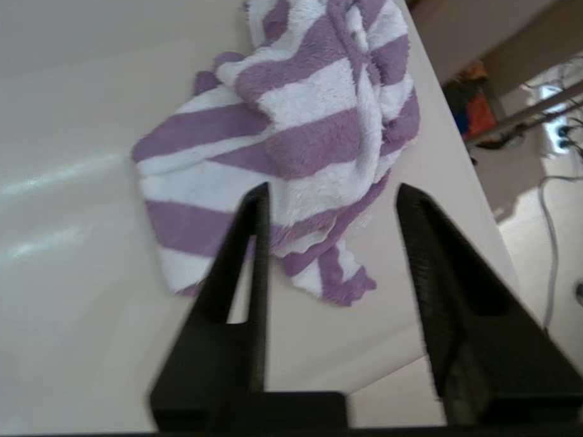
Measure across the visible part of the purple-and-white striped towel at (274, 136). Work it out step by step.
Actual size ~ 15.1 cm
Endpoints: (156, 128), (402, 146)
Size in pixels = sqrt((402 - 156)**2 + (146 - 128)**2) = 247 px
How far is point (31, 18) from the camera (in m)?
0.24
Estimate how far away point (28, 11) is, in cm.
23.8
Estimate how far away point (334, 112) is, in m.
0.21
